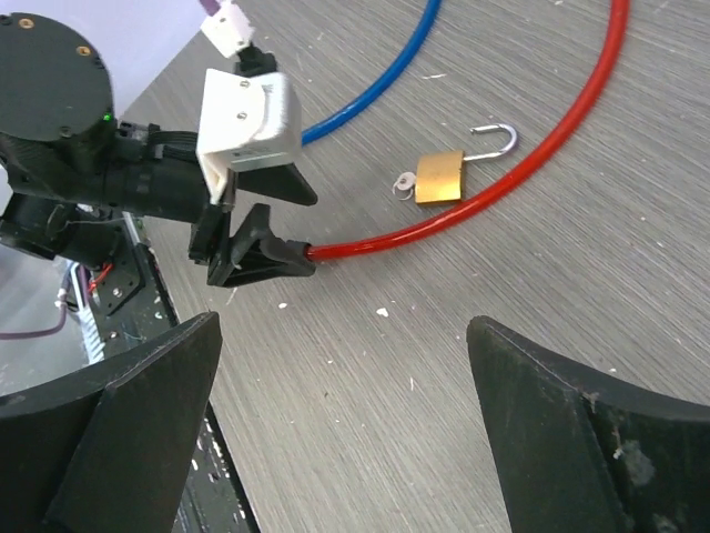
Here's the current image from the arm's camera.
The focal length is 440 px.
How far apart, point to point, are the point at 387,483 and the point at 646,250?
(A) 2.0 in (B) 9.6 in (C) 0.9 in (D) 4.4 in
(B)
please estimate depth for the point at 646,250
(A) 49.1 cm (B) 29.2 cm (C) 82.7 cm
(B)
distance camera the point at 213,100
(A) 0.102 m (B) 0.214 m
(B)
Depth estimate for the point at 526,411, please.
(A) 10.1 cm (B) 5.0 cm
(A)
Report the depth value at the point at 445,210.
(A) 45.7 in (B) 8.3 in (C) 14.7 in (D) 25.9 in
(C)
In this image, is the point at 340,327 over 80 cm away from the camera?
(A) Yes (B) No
(B)
